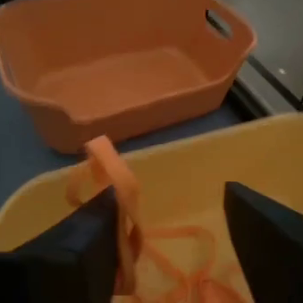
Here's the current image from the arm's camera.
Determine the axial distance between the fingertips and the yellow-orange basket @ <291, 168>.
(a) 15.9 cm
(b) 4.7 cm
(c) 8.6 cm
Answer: c
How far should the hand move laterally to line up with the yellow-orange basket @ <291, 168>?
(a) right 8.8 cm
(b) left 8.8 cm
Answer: a
